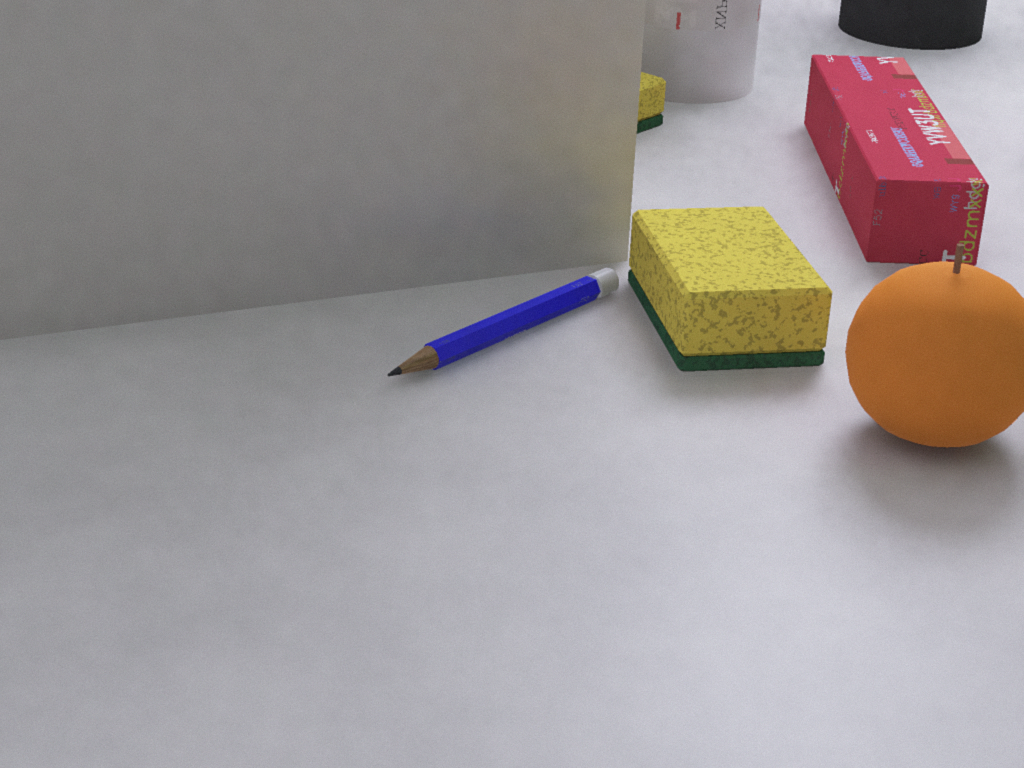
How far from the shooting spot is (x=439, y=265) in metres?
0.757

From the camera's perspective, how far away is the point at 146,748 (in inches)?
18.94

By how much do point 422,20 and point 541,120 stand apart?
69mm

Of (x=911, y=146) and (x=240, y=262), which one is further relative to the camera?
(x=911, y=146)

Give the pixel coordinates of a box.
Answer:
(893,161)

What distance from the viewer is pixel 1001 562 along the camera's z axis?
1.905 ft

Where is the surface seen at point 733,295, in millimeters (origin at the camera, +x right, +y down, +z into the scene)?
(82, -33, 684)

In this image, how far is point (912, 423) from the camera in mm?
626

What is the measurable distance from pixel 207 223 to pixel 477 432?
146 millimetres

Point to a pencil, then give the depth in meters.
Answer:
[510,322], 0.711 meters

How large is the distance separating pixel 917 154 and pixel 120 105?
0.351 metres

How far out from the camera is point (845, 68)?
0.930 meters

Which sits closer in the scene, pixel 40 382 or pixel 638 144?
pixel 40 382

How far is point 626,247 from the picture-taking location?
2.587 ft

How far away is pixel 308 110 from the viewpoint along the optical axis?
706 millimetres

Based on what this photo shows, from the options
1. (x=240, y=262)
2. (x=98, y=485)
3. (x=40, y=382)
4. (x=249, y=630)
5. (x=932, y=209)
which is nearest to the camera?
(x=249, y=630)

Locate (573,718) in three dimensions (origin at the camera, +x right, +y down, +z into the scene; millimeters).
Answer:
(17, 91, 500)

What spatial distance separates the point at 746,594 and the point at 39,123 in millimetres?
310

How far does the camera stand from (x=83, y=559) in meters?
0.562
